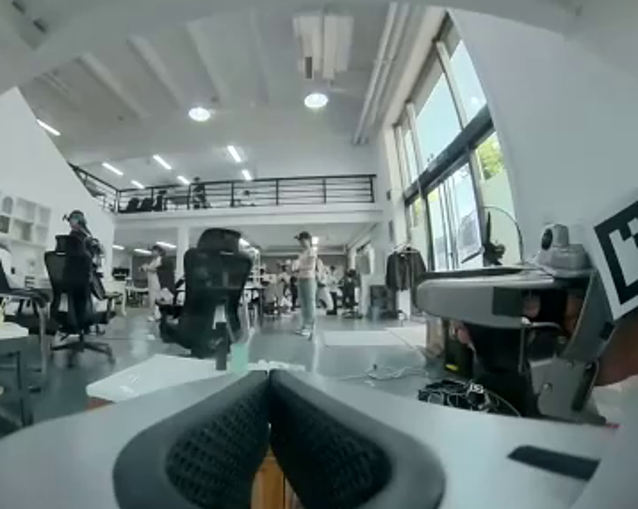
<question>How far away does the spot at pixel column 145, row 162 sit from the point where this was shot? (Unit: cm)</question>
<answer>around 698.3 centimeters</answer>
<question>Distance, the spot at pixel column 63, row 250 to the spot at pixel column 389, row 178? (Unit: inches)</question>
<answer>around 265.2 inches</answer>
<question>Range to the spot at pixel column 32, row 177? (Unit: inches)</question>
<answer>around 106.9 inches</answer>
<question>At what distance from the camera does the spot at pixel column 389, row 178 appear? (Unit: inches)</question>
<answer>around 266.7 inches</answer>
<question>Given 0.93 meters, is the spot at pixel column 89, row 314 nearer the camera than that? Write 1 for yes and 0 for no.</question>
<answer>0</answer>
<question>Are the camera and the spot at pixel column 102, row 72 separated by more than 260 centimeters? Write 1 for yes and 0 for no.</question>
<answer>1</answer>
